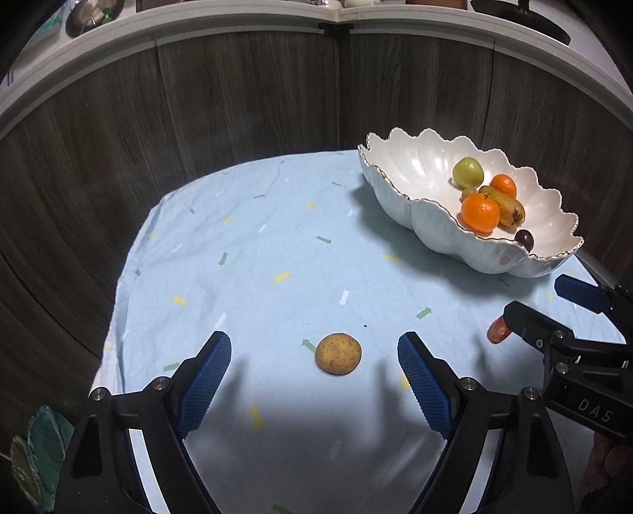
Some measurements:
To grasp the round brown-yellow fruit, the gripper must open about 2.7 cm.
